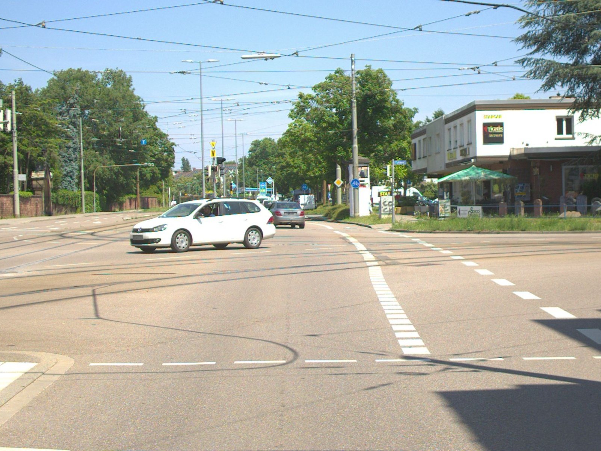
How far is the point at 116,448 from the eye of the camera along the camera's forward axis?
26.2ft

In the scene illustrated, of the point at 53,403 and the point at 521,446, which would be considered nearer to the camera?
the point at 521,446

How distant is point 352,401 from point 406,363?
2.17 metres

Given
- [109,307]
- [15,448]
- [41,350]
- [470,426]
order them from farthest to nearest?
[109,307]
[41,350]
[470,426]
[15,448]

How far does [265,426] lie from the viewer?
8774 mm

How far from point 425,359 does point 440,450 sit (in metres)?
4.14

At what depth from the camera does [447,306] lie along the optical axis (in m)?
17.8

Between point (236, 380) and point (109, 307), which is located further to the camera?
point (109, 307)

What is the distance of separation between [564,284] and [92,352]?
35.2ft

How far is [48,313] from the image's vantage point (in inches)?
678

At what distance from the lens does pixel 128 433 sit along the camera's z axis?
336 inches

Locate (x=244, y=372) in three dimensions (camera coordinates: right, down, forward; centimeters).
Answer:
(-49, 128, 1135)

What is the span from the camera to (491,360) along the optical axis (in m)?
12.0

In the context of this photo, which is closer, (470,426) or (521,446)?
(521,446)

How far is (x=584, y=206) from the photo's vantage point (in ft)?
207

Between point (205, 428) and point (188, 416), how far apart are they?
589 mm

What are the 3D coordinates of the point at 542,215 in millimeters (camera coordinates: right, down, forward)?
(12137, -523, 64443)

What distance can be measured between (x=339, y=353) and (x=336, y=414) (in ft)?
11.0

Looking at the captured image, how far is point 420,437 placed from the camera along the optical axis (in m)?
8.32

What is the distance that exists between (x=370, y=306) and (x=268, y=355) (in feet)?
18.1

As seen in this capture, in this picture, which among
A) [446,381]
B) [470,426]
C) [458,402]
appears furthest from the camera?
[446,381]

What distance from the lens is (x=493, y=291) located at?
2032 cm

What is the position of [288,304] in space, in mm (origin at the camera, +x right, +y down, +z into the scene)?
(-171, 1123, 18378)
